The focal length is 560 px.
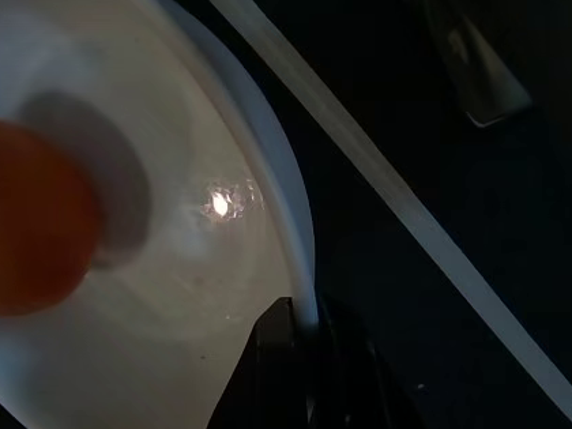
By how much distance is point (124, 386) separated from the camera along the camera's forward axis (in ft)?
0.546

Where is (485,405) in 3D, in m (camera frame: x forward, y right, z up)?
(0.391, 0.142, -0.136)

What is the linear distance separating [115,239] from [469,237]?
0.794 feet

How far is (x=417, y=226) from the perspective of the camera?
34.5cm

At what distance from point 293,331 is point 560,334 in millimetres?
337

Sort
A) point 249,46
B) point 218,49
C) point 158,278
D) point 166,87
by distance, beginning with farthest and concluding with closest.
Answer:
1. point 249,46
2. point 158,278
3. point 166,87
4. point 218,49

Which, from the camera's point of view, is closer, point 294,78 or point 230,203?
point 230,203

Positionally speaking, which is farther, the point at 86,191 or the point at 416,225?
the point at 416,225

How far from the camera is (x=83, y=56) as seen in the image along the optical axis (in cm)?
14.0

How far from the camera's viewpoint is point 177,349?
0.165 meters

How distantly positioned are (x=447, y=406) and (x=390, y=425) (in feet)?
1.178

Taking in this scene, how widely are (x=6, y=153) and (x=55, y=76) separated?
0.94 inches

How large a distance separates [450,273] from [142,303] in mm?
237

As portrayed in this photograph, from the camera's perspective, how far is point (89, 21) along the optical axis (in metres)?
0.131

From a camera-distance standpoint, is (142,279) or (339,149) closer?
(142,279)

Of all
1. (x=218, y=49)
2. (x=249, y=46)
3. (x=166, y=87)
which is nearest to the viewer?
(x=218, y=49)

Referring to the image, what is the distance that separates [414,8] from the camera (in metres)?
0.298

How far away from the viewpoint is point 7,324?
6.70 inches

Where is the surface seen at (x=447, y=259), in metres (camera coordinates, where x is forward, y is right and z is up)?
(0.352, 0.101, -0.029)

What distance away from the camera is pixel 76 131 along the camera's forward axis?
153mm

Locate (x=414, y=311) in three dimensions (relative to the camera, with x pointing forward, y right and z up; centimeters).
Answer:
(36.8, 8.5, -6.5)

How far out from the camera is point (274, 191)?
0.263ft

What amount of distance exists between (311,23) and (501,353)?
0.247 m
